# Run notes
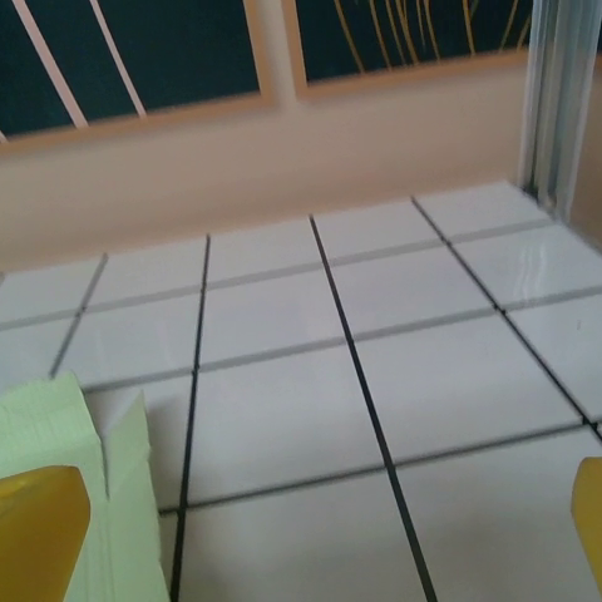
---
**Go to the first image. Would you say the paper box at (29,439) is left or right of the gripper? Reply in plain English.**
Going by the photo, left.

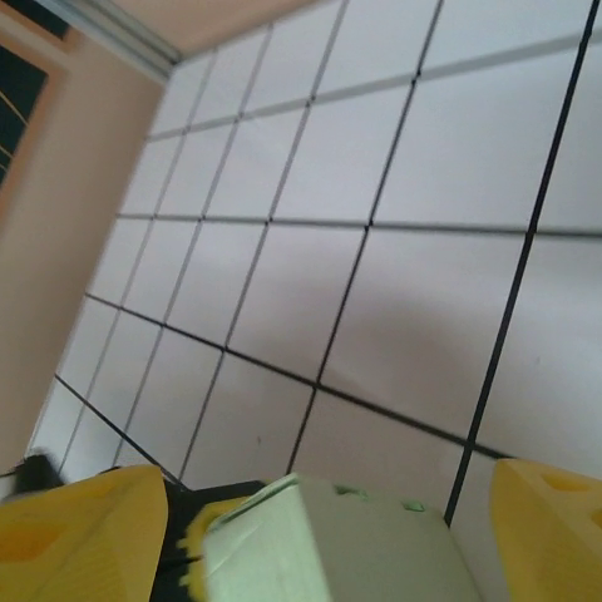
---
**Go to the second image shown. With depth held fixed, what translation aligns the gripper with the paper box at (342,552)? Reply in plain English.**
0.005 m to the right and 0.055 m down to line up with the paper box at (342,552).

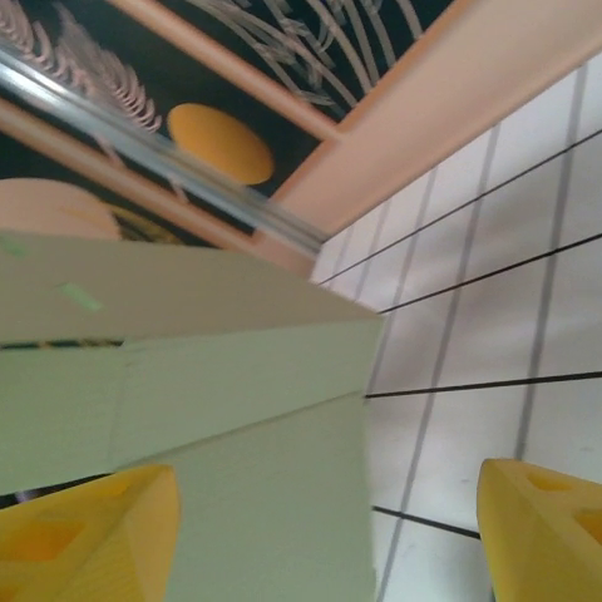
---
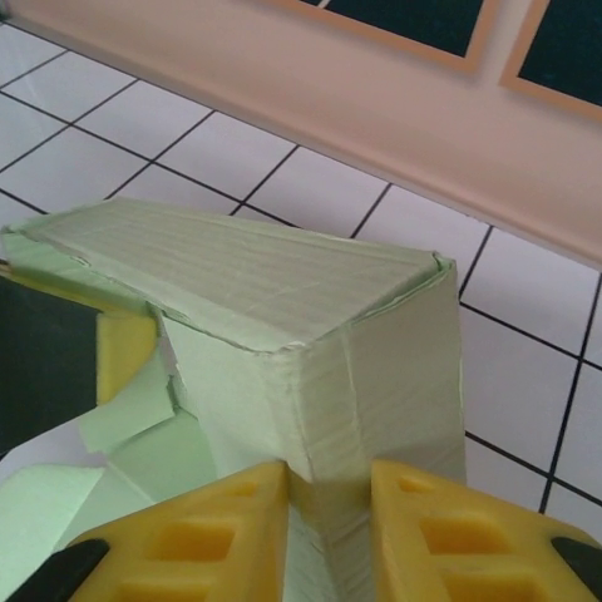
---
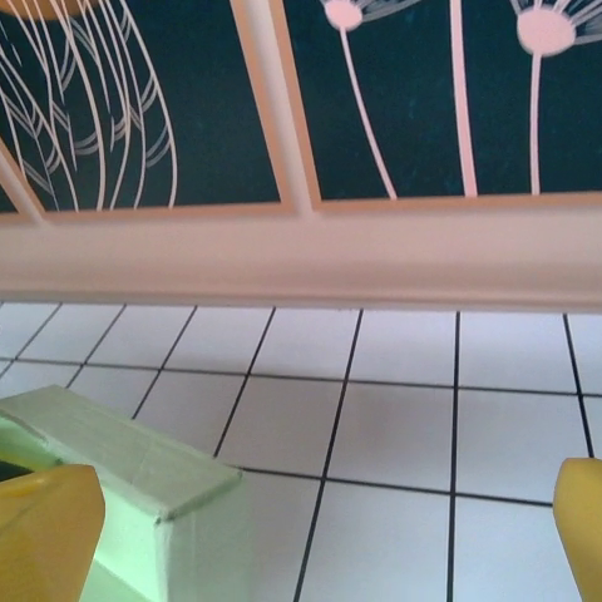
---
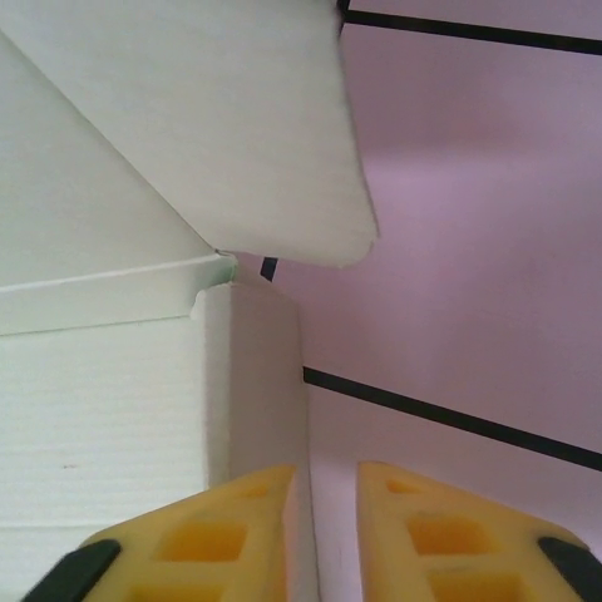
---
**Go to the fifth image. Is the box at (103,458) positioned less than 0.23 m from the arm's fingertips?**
yes

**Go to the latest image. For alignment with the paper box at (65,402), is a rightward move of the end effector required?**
no

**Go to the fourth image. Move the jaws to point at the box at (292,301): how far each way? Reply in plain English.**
You'd go 0.006 m to the left and 0.034 m up.

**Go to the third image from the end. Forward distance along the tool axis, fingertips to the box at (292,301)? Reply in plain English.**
About 0.012 m along the axis.

